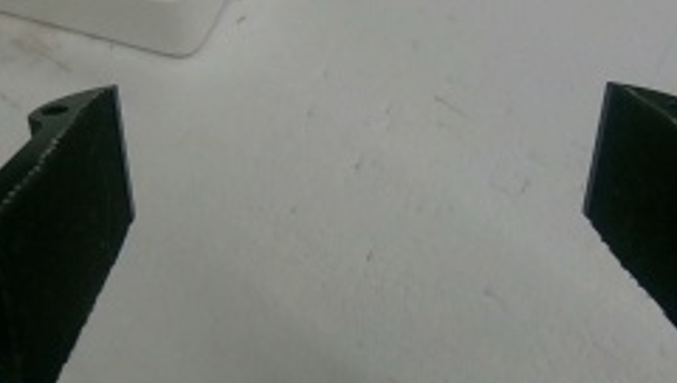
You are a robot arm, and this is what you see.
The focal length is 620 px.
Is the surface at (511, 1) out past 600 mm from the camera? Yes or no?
no
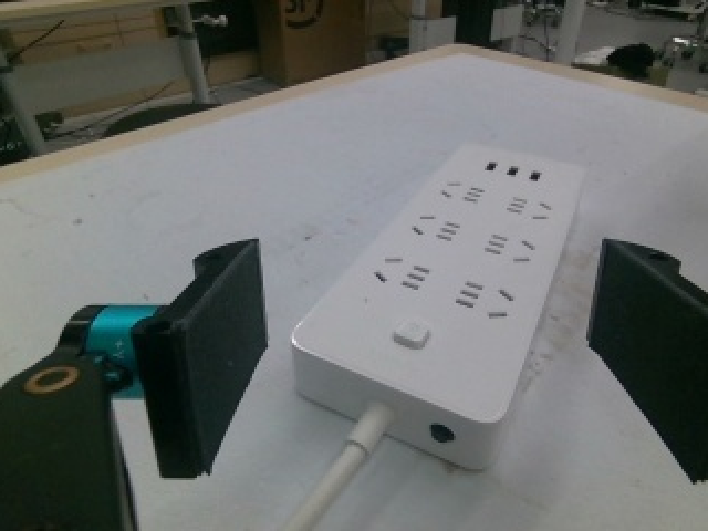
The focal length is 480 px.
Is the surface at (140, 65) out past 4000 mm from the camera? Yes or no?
no
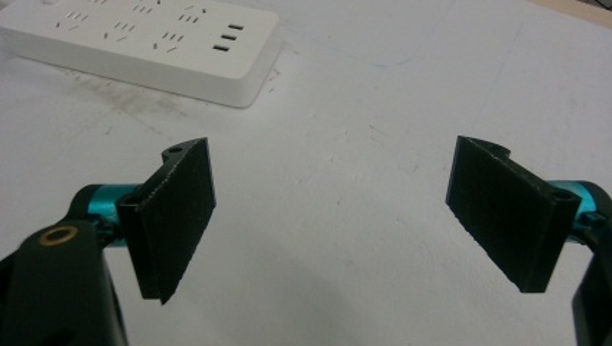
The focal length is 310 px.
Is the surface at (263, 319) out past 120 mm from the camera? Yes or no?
yes
